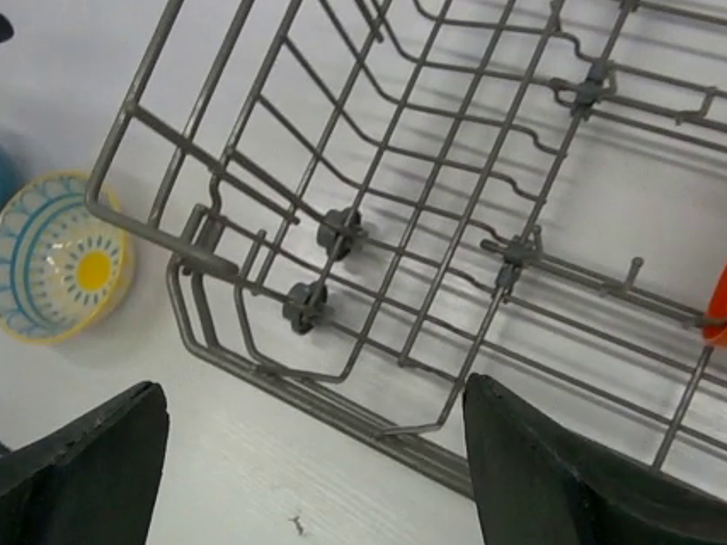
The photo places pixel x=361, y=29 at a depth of 48 centimeters.
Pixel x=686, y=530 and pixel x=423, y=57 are 42 centimeters apart.
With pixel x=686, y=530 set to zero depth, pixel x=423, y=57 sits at 38 centimeters.
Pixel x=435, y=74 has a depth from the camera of 46 centimeters.
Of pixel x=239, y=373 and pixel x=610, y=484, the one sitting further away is pixel x=239, y=373.
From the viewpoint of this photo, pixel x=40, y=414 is 49 centimeters away.
